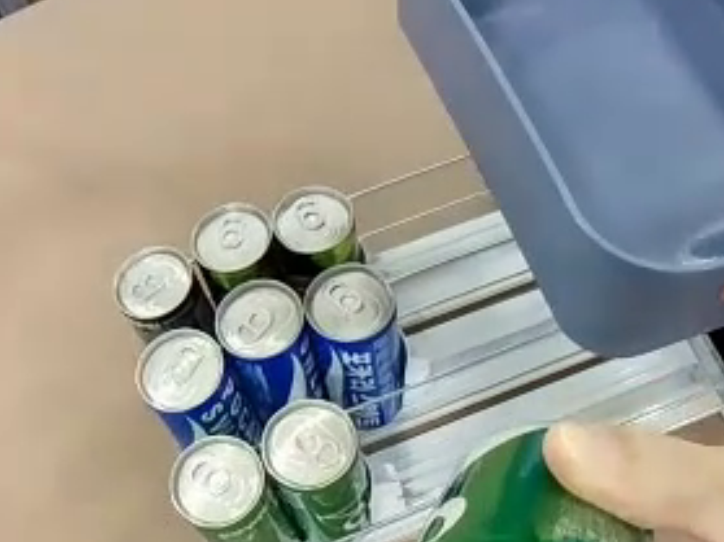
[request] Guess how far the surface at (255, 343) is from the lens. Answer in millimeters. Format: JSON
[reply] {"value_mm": 527}
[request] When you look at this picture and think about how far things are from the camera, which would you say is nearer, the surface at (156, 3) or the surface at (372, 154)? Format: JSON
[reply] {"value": "surface at (372, 154)"}
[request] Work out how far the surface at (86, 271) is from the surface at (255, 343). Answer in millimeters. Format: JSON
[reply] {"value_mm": 271}
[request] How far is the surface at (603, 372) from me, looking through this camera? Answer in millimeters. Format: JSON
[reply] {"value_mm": 642}
